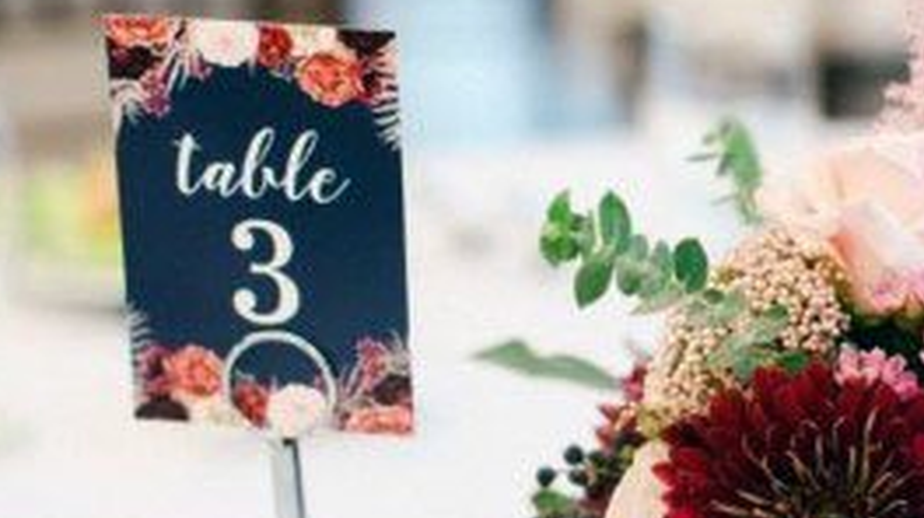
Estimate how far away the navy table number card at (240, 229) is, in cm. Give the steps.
Edge pixels: (261, 24), (261, 434)
Actual size ≈ 15.0 cm
Apparent size = 434 - 24 = 410 px
Focal length ≈ 2780 px
Depth = focal length · actual size / apparent size = 2780 · 15.0 / 410 = 101.7 cm
